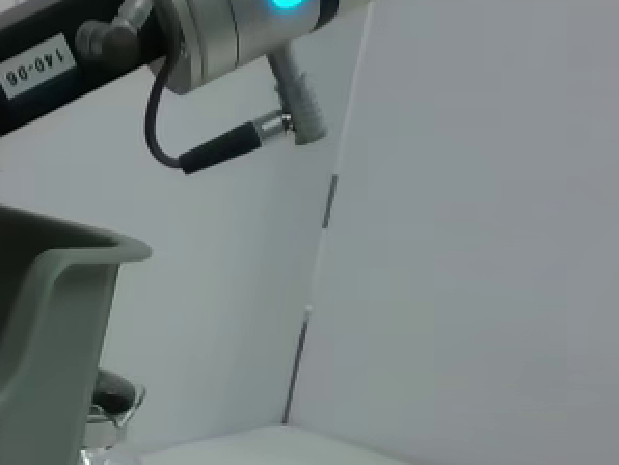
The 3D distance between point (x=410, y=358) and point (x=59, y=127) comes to 40 centimeters.
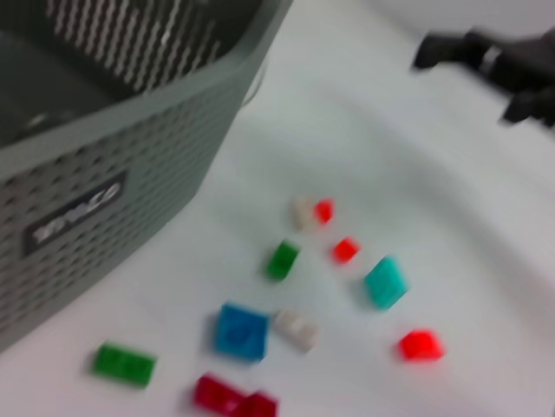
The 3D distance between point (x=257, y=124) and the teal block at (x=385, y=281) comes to 21 centimeters.
